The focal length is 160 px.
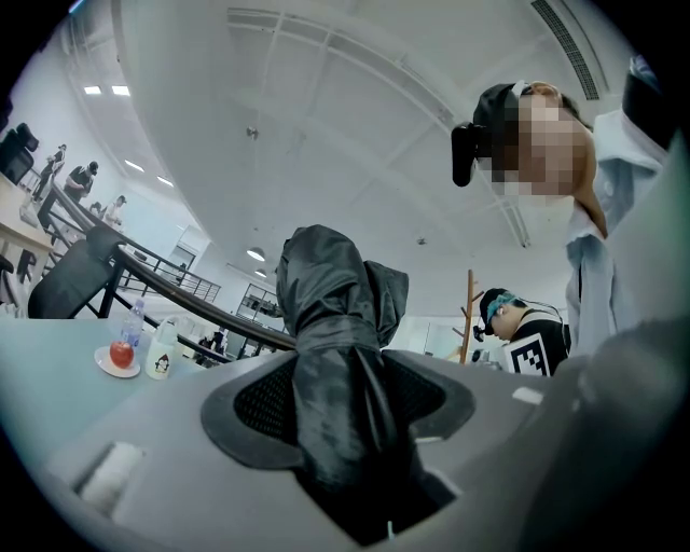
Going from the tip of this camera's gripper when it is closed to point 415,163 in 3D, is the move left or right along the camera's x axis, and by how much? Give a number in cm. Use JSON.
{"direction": "right", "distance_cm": 110.0}

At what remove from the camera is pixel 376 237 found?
13.420ft

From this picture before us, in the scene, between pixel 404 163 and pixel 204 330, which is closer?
pixel 404 163

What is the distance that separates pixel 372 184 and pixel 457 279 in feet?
9.222

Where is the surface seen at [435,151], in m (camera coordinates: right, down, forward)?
(1.289, -1.673, 1.768)

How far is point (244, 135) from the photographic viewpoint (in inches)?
84.28

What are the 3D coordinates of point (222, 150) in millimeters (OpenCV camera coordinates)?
(-2285, -2342, 2269)

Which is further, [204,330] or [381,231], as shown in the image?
[204,330]

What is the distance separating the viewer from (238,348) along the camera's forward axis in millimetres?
6870

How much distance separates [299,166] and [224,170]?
5.562 feet

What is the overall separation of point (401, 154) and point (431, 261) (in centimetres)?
296.4

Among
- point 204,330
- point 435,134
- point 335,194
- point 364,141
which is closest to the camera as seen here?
point 435,134

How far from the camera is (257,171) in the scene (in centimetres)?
293.5

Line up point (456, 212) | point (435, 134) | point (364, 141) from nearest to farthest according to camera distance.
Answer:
1. point (435, 134)
2. point (364, 141)
3. point (456, 212)

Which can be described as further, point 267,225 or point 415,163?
point 267,225

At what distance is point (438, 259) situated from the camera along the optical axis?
394.5 centimetres

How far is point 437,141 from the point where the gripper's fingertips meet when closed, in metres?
2.662

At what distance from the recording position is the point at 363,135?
6.340 feet

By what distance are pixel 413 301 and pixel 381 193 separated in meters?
2.927

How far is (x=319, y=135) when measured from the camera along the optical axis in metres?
2.088

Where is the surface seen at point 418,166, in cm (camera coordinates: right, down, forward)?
(116.8, -160.5, 208.6)

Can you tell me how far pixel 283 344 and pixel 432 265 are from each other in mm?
4252

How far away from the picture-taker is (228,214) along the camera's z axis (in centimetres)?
399.5

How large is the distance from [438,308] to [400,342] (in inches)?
63.93

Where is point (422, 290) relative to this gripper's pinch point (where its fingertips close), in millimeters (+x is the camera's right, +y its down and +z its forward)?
(2133, 439, 3964)

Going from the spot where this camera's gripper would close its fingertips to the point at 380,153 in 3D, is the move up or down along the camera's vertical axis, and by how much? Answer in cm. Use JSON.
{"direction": "up", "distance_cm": 185.8}

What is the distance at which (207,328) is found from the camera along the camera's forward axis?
6081mm
